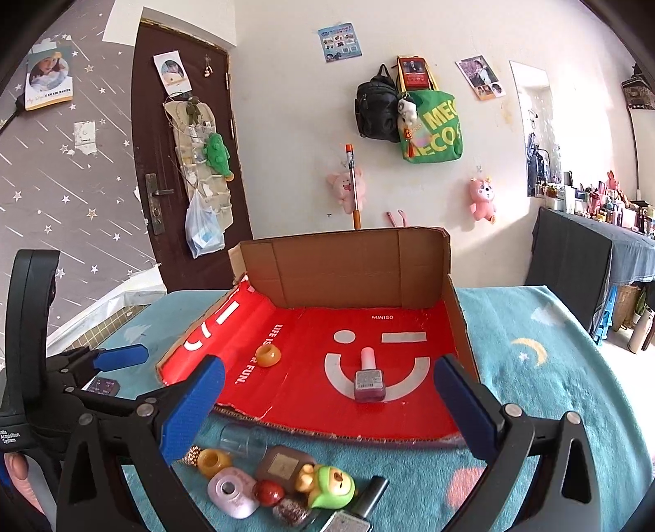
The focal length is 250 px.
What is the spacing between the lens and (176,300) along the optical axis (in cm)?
58.5

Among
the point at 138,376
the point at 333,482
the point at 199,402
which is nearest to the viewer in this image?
the point at 199,402

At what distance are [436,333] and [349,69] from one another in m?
1.43

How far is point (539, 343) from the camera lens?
0.854 ft

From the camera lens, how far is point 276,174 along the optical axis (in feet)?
4.73

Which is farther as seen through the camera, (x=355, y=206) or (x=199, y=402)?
(x=355, y=206)

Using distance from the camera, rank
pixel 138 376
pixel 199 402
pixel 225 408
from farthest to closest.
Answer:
pixel 138 376 > pixel 225 408 > pixel 199 402

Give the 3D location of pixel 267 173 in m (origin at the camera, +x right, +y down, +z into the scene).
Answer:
(-0.369, -0.575, 1.453)

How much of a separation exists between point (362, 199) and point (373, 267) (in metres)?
1.01

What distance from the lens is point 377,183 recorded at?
4.362ft

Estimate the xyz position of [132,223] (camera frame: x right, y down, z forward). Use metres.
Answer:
(-0.687, -0.164, 0.687)

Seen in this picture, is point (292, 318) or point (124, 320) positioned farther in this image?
point (124, 320)

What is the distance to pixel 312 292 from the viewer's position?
1.461 ft

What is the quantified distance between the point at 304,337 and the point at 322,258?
13.2cm

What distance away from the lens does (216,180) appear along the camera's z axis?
118.8cm

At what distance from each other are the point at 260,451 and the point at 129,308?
764 mm

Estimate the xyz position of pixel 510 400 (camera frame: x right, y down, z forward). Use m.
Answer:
(0.207, 0.147, 0.198)

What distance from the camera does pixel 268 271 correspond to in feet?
1.49

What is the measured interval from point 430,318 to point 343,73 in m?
1.39

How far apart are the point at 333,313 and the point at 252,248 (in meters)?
0.19

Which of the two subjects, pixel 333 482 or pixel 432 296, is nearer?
pixel 333 482

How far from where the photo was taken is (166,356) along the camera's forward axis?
0.27 meters

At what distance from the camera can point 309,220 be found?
4.952 ft
